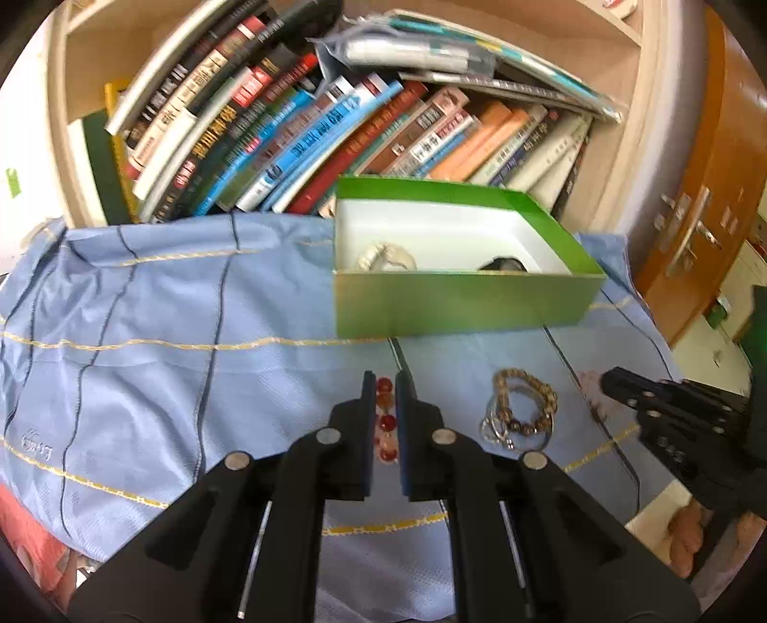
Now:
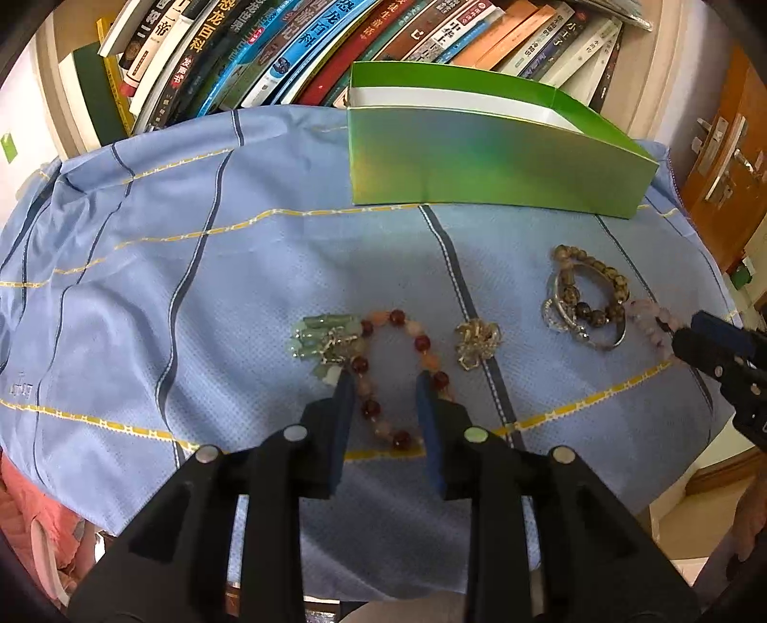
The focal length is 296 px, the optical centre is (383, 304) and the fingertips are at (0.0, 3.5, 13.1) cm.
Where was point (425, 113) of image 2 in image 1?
[397, 278]
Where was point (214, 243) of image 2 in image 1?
[223, 359]
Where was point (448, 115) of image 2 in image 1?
[415, 279]
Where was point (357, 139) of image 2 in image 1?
[341, 296]
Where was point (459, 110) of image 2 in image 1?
[424, 274]
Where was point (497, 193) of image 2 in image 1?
[453, 326]
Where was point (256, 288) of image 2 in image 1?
[263, 407]
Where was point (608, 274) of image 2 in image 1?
[542, 391]
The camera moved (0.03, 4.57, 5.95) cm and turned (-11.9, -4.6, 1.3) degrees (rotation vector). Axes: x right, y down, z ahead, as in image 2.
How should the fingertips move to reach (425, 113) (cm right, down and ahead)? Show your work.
Match in image 1: (397, 278)
Lens distortion: too large to triangulate
Estimated depth ≈ 14.2 cm
Right of the camera ≈ 2.4 cm
Down from the camera ≈ -11.0 cm
From the fingertips = (right, down, depth) - fingertips = (2.4, -11.0, 14.2) - (0.0, 3.5, 13.1) = (2.4, -14.5, 1.1) cm
Is that point where the fingertips would close? no
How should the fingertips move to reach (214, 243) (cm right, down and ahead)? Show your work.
Match in image 1: (223, 359)
Lens distortion: too large to triangulate
Estimated depth ≈ 18.1 cm
Right of the camera ≈ -11.9 cm
Down from the camera ≈ -4.4 cm
From the fingertips = (right, down, depth) - fingertips = (-11.9, -4.4, 18.1) - (0.0, 3.5, 13.1) = (-11.9, -7.9, 5.0) cm
Is that point where the fingertips would close? no
